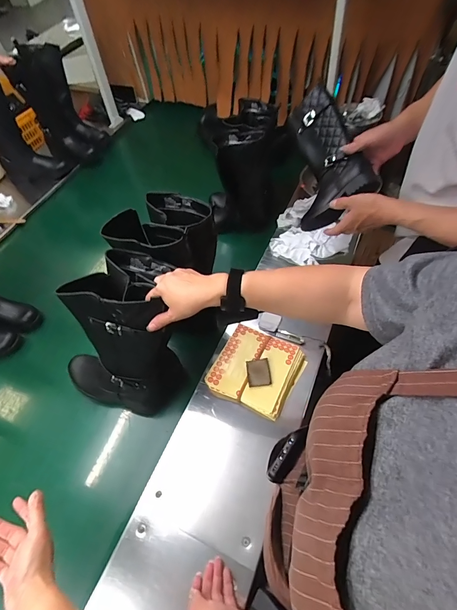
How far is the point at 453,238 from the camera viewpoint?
0.57m

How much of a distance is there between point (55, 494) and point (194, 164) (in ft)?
4.83

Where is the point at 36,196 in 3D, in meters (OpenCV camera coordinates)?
(-0.765, -0.429, 1.299)

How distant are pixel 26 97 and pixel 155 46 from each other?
0.51 metres

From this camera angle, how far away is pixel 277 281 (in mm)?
469

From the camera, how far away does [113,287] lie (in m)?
0.58

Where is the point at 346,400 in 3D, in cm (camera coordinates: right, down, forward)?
(10.5, 8.5, 29.1)

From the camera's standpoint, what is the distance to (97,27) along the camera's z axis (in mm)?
1310

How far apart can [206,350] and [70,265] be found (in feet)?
2.65

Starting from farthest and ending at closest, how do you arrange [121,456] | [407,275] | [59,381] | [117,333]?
[59,381], [121,456], [117,333], [407,275]

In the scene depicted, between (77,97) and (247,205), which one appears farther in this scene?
(77,97)

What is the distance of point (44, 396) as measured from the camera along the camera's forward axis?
833 millimetres

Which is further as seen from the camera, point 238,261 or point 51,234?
point 51,234

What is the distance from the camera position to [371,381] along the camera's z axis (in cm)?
28.8

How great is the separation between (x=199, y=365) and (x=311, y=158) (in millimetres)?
603

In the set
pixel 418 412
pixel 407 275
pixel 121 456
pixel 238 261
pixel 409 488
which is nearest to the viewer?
pixel 409 488

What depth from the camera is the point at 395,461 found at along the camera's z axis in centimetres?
23.6

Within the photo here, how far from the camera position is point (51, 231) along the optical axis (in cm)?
119.6

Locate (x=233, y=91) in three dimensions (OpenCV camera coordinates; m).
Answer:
(0.021, -0.847, 1.297)

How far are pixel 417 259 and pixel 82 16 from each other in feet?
4.48

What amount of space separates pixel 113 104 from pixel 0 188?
21.76 inches

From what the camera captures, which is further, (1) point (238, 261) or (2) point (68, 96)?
(2) point (68, 96)

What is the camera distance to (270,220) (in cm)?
105.6
